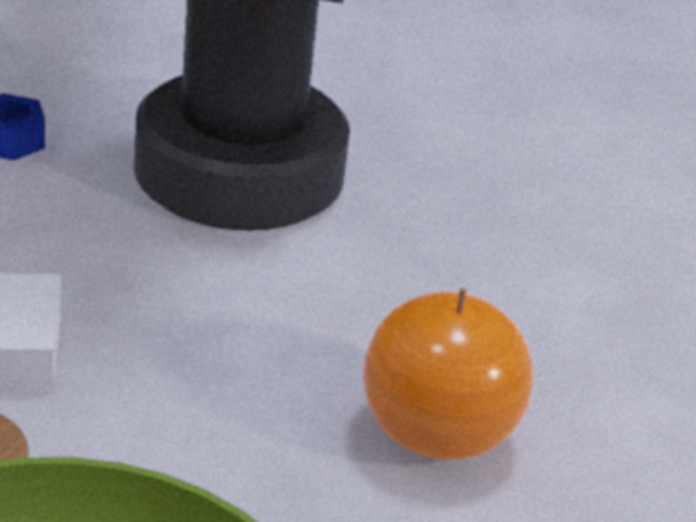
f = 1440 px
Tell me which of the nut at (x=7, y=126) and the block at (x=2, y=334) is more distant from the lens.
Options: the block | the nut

the nut

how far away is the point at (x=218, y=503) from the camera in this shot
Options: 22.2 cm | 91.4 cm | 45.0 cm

45.0 cm

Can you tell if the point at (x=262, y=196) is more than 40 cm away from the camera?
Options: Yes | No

Yes

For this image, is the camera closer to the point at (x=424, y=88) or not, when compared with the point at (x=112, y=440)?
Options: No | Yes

No

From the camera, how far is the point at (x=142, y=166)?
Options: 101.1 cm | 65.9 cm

65.9 cm

